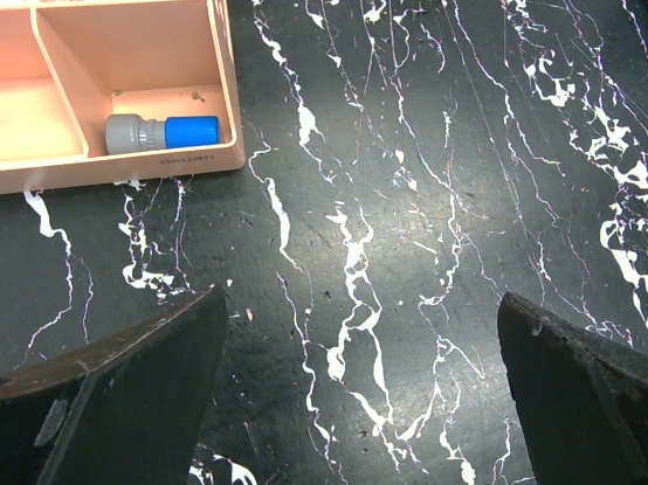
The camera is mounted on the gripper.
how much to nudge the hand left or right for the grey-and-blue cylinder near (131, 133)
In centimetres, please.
13.7 centimetres to the left

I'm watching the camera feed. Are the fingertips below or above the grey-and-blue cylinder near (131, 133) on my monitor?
below

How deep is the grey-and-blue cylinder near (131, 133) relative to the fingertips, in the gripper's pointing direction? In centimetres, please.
13.9 centimetres

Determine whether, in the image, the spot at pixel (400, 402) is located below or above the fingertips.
below

